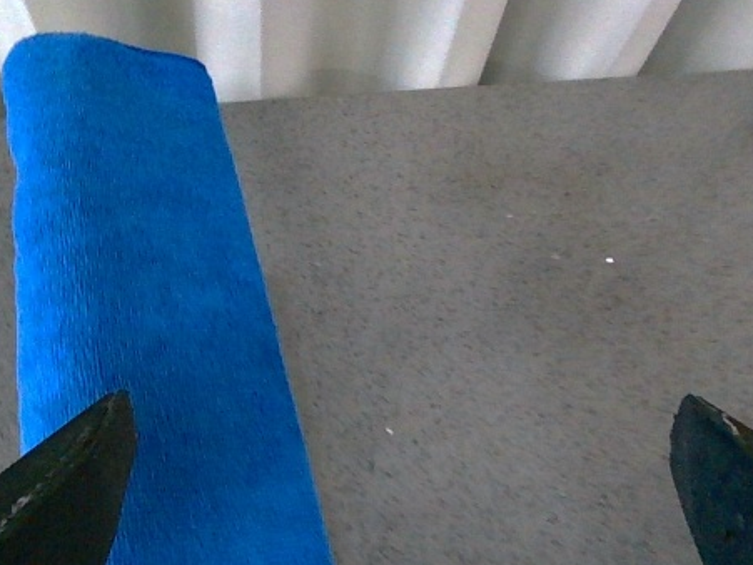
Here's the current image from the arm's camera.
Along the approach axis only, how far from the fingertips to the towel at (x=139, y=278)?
15.6 cm
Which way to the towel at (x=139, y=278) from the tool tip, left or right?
left
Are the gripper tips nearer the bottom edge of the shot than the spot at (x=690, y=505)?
no
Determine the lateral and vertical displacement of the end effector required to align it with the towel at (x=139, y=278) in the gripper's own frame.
left by 8.8 cm and down by 6.4 cm
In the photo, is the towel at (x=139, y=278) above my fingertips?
yes
